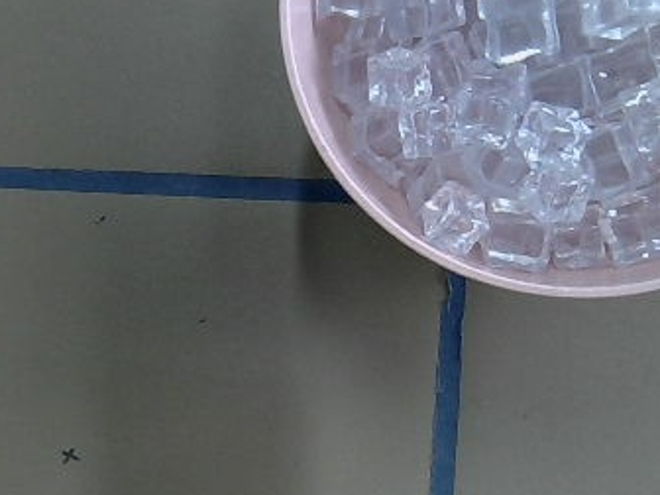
point column 55, row 24 distance from lens: 16.8 in
d_depth(point column 63, row 14, point column 376, row 50): 2.8 in
point column 73, row 313 z-depth: 16.2 in
farther target (point column 519, row 93, point column 419, row 427): point column 419, row 427
